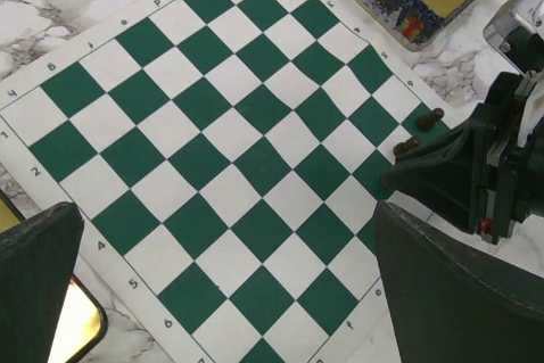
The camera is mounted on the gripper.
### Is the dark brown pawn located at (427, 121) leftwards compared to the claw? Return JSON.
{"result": false}

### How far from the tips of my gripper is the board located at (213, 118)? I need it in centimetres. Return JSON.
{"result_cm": 26.7}

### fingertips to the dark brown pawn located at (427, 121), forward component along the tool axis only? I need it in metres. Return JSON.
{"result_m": 0.224}

